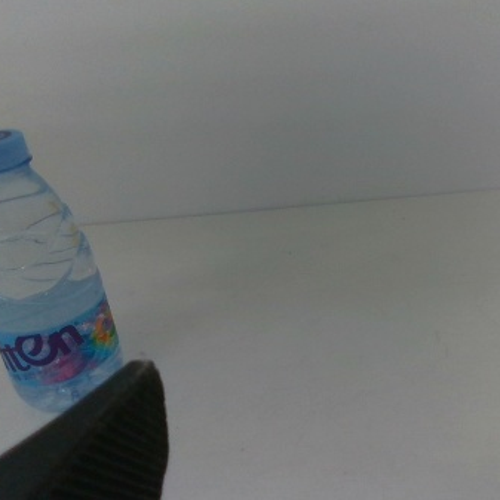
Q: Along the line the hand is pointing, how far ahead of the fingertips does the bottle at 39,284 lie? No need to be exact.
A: 233 millimetres
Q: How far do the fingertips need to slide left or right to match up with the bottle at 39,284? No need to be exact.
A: left: 167 millimetres
